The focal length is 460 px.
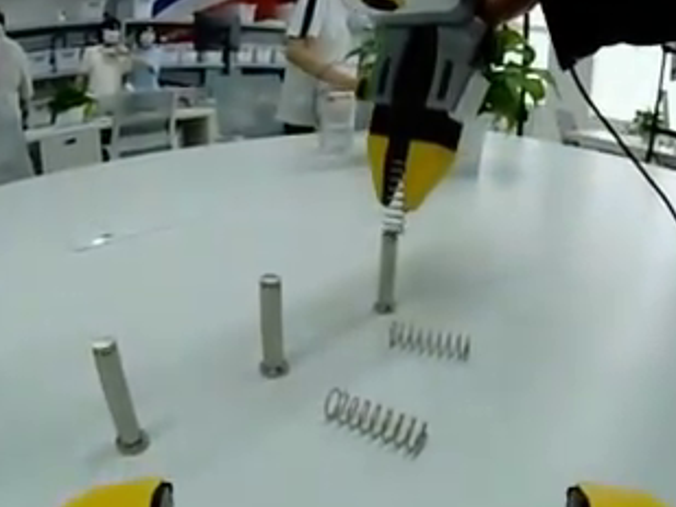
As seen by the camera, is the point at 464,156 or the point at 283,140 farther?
the point at 283,140

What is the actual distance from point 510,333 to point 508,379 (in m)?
0.057

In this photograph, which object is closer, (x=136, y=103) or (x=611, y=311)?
(x=611, y=311)

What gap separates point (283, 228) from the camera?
521 mm

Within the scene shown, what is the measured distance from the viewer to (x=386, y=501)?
171 mm

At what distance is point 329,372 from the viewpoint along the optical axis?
261 millimetres

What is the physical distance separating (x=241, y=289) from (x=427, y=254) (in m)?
0.187

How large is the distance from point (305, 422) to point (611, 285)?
328mm

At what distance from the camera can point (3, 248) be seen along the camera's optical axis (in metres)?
0.460

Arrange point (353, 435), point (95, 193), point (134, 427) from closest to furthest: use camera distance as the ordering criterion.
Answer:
point (134, 427), point (353, 435), point (95, 193)

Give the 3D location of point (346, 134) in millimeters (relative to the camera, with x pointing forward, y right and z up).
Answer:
(1044, 17, 276)

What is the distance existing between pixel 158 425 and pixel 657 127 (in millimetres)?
3163

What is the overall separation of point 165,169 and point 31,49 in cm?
464.6

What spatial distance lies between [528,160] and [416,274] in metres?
0.945

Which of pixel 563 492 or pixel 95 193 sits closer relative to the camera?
pixel 563 492

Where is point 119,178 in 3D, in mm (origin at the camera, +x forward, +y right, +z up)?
(829, -431, 151)

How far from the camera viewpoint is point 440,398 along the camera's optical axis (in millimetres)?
238

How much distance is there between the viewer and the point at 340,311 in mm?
334

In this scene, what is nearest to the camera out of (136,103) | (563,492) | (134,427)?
(563,492)

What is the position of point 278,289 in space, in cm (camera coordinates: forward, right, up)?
(24.2, -3.1, -1.9)

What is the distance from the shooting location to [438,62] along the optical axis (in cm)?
27.1

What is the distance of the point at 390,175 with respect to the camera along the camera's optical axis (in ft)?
1.006

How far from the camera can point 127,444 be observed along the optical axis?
0.190 m
